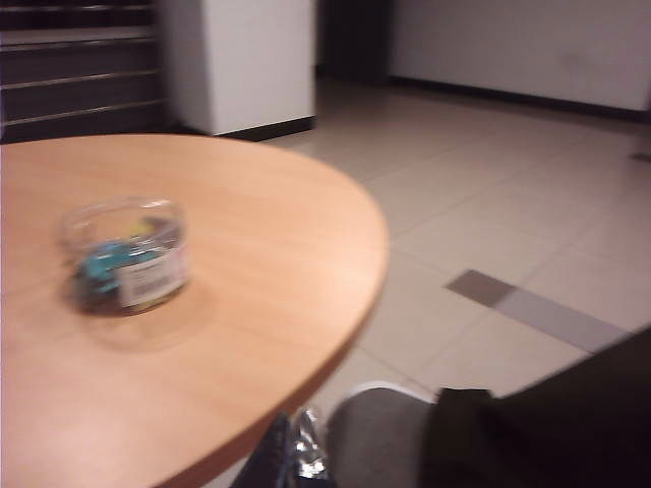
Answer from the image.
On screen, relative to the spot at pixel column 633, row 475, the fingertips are higher.
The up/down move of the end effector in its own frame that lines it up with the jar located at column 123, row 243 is 12.2 centimeters down.
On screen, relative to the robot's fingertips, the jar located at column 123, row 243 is higher.
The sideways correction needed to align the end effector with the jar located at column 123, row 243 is 17.0 centimeters left.
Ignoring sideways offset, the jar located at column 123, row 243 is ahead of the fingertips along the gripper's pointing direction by 26.5 centimeters.
